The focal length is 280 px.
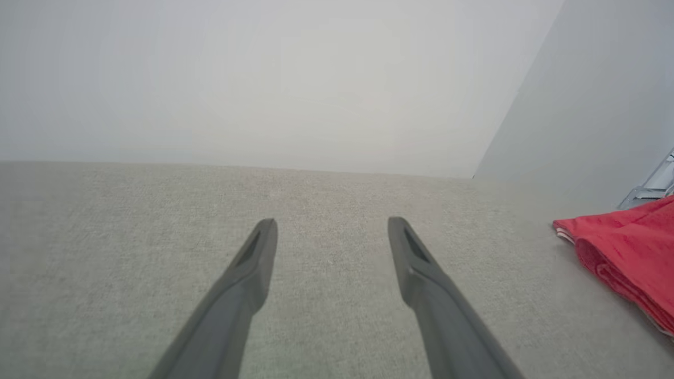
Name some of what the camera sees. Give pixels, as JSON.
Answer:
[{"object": "garment", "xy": [645, 256]}]

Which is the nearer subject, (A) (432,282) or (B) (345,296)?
(A) (432,282)

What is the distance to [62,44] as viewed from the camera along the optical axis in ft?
1.180

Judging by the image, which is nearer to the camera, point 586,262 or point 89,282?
point 89,282

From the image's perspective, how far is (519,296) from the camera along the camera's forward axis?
230mm

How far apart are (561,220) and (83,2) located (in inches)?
26.49

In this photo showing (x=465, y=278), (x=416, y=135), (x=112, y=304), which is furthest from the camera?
(x=416, y=135)

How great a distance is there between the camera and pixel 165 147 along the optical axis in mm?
472

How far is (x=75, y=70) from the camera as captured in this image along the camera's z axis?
14.99 inches

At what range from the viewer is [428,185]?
0.367 m

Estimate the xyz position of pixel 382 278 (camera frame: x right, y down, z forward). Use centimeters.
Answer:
(3.6, 7.0, 22.2)

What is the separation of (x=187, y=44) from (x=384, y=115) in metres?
0.366

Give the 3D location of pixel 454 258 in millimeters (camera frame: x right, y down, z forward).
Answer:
(106, 62, 254)

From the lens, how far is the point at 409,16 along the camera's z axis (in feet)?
1.561

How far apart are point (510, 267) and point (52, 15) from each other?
2.046 ft

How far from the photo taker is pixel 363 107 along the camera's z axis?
54.4 cm

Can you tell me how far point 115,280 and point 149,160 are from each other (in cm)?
35.8

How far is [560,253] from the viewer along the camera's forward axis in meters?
0.290
